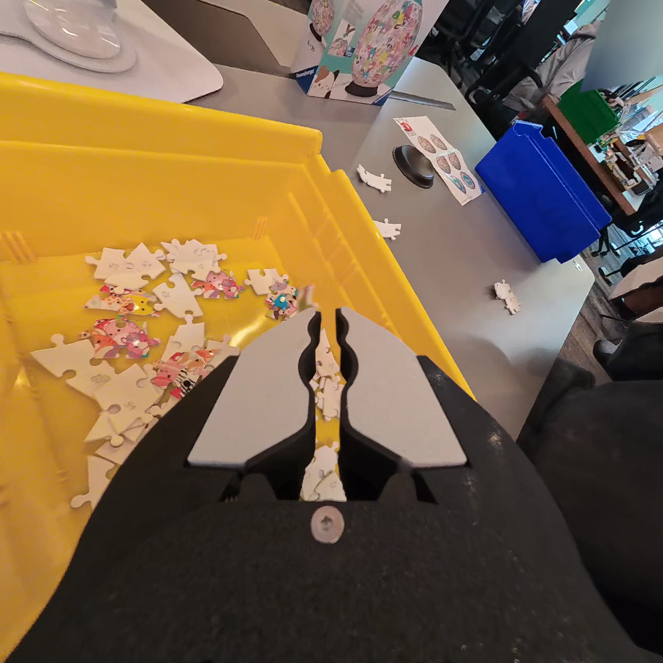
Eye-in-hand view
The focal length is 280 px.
sensor-to-black round stand at (412, 165) distance:
45.8 centimetres
Euclidean distance the puzzle box at (358, 46) to the printed leaflet at (441, 157):
25.1 centimetres
the blue bin at (538, 201) or the spot at (41, 433) farther away:
the blue bin at (538, 201)
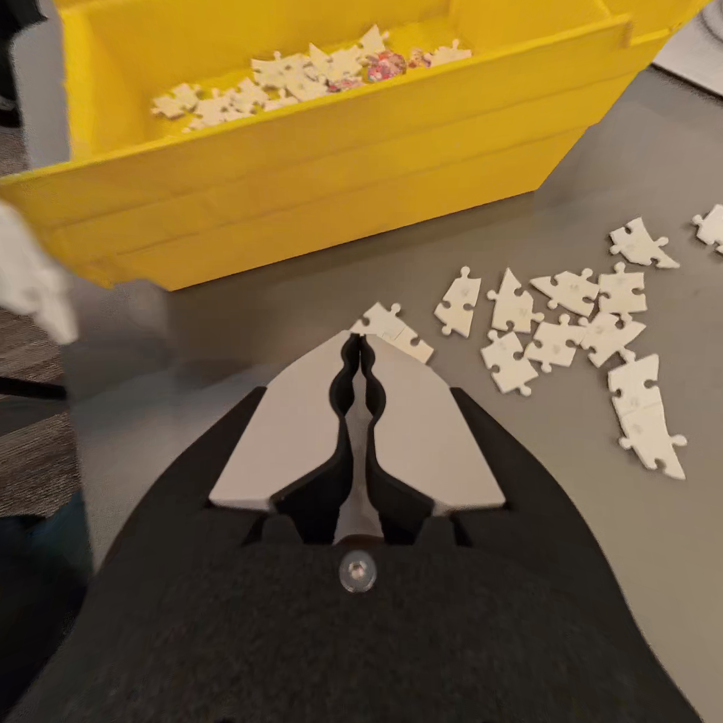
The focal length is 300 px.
sensor-to-yellow bin at (313, 176) distance:
14.2 centimetres
Euclidean distance the yellow bin at (313, 176) to the spot at (370, 107):
3.8 centimetres
the spot at (370, 107) or the spot at (456, 183) farther away:
the spot at (456, 183)
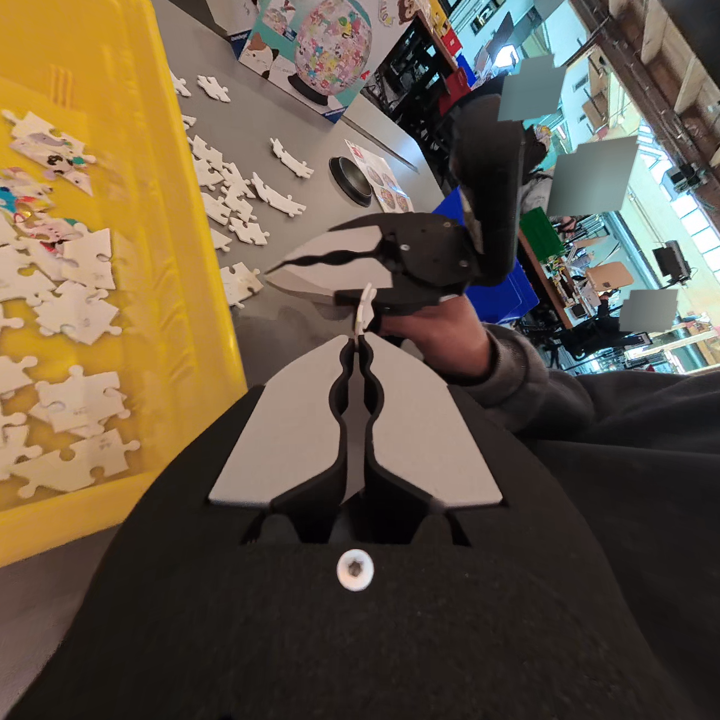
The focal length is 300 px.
sensor-to-table at (293, 321) distance:
28.6 centimetres
Euclidean distance the leaflet at (386, 183) to the black round stand at (350, 181):
17.8 centimetres
the puzzle box at (311, 50) or the leaflet at (386, 183) farther away:
the leaflet
